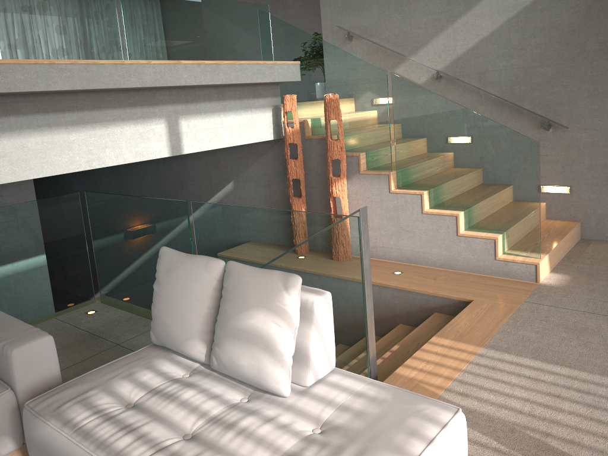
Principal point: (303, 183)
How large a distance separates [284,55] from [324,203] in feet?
5.26

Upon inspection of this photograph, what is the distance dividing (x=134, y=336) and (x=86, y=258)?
1018 mm

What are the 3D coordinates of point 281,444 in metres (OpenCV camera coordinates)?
(-0.08, 0.92, 1.85)

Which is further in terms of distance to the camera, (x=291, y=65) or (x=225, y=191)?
(x=225, y=191)

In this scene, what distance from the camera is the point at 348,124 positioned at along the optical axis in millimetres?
5147

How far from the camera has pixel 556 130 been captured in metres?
5.21

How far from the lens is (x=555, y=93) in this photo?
515 centimetres

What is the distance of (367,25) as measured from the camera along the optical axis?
6325 mm

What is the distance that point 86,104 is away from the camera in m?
3.87

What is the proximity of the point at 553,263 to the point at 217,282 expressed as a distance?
321 centimetres

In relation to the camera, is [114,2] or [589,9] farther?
[589,9]

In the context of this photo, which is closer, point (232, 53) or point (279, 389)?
point (279, 389)

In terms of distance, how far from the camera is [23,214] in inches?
159

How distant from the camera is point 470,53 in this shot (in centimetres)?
561

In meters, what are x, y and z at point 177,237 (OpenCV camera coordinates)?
(-0.89, 0.38, 3.67)

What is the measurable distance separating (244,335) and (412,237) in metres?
2.88

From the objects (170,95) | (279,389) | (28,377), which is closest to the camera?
(279,389)

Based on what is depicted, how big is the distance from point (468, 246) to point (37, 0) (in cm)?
377

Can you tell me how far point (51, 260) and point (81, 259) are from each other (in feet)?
0.84

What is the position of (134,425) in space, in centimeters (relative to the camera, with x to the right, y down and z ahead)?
(-65, 93, 201)

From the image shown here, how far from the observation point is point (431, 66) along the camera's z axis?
5909mm

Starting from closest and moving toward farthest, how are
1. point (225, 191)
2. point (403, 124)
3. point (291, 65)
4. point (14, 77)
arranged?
point (14, 77) → point (403, 124) → point (291, 65) → point (225, 191)

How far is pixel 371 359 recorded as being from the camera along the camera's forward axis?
3.02 m
